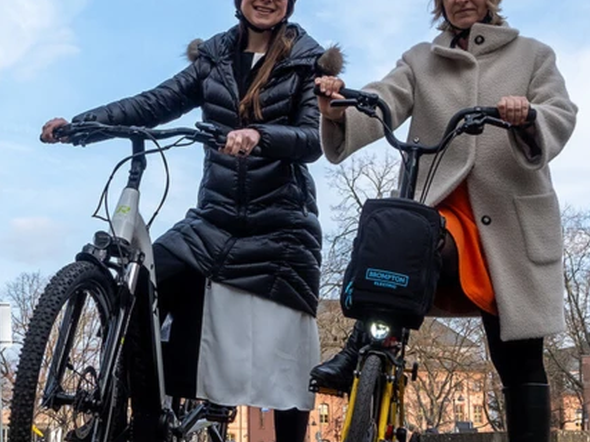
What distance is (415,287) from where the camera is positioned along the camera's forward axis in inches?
126

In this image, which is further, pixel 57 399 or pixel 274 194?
pixel 274 194

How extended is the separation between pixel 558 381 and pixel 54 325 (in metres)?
49.5

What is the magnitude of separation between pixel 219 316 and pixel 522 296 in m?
1.16

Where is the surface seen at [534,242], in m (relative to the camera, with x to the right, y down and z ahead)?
(0.87, 0.08, 3.70)

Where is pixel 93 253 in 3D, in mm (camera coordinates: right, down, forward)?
(-633, 102, 3263)

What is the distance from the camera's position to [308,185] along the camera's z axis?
417 cm

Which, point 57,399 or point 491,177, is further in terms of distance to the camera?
point 491,177

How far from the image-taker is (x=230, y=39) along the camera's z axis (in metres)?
4.33

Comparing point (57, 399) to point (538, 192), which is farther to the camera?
point (538, 192)

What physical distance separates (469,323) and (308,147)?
37.9m

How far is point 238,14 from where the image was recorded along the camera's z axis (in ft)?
14.3

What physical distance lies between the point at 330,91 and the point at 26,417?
4.81ft

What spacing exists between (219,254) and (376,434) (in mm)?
1105

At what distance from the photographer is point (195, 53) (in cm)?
435

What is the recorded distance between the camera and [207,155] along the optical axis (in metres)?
4.13

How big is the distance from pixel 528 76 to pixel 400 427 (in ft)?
4.97

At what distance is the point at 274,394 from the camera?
13.1ft

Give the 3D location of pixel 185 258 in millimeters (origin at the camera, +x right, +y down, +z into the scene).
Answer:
(-409, 143, 3881)

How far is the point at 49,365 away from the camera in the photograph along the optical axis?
3005mm

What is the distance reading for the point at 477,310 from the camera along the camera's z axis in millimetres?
3755
